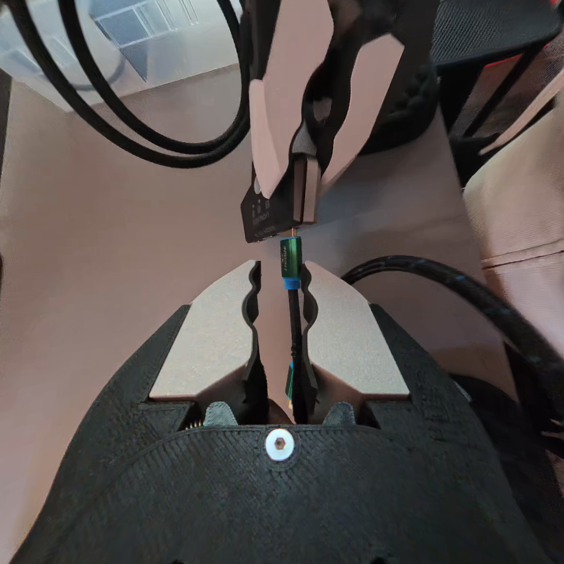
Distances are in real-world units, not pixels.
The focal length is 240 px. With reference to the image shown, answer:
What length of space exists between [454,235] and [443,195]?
0.130 ft

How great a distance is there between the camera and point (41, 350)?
276mm

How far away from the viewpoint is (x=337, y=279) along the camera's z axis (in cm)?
10.9

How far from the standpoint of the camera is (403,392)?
6.3cm

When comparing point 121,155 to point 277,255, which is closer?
point 277,255

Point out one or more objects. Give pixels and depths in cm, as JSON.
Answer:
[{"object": "green HDMI plug", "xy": [290, 259], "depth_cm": 14.1}, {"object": "switch", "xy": [265, 219], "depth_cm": 16.2}]

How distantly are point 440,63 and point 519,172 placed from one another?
7.37 inches

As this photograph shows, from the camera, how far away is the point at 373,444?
4.9cm

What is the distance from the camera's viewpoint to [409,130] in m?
0.22

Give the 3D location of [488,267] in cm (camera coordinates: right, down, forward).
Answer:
(18.2, -1.3, 20.8)

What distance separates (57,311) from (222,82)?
0.34 m

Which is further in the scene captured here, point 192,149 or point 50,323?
point 50,323

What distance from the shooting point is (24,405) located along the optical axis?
26.7cm

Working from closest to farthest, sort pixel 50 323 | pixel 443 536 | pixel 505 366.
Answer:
pixel 443 536
pixel 505 366
pixel 50 323

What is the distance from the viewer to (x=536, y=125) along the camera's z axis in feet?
0.65

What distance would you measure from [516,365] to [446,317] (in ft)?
0.22

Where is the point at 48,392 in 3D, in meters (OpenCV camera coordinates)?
(-0.261, 0.124, 0.264)

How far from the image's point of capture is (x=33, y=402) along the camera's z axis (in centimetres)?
26.6
